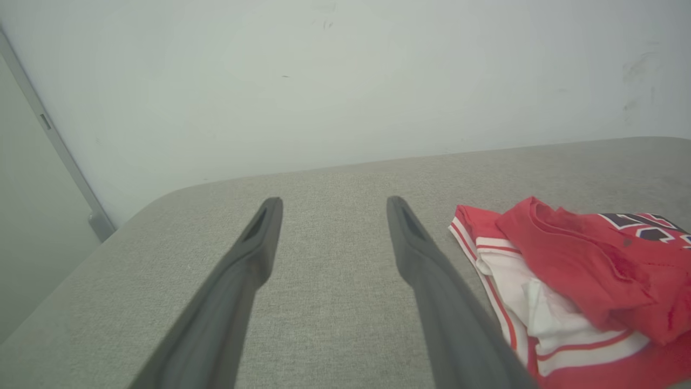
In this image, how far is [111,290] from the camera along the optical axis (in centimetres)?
28.9

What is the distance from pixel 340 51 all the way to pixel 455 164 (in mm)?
355

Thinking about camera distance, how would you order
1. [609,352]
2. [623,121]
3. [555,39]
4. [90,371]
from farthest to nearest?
[623,121]
[555,39]
[90,371]
[609,352]

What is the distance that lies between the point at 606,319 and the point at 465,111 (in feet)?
1.879

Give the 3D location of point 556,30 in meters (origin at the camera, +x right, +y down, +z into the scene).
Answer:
(0.476, -0.348, 0.564)

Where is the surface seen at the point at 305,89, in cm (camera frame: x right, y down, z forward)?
(-9.1, -22.6, 61.7)

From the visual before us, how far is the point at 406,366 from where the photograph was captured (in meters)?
0.191

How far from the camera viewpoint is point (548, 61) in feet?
1.947

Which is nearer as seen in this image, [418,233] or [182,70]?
[418,233]

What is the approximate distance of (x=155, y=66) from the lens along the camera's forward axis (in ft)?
1.926

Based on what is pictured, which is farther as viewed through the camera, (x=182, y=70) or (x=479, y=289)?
(x=182, y=70)

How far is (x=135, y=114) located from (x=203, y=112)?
0.575 ft

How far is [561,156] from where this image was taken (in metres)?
0.436

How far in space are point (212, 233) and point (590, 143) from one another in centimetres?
67.9

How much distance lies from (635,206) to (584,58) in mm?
483

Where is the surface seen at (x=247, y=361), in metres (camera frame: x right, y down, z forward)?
(-0.076, 0.139, 0.204)

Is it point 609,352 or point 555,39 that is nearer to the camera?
point 609,352

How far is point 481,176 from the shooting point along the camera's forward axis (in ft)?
1.315

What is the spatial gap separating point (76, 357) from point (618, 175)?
26.62 inches

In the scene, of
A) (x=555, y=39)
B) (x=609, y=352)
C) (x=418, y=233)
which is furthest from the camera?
(x=555, y=39)

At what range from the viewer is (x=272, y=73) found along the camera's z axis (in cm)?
60.1

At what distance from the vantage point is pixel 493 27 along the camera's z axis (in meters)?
0.562

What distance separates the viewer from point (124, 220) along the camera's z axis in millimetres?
796
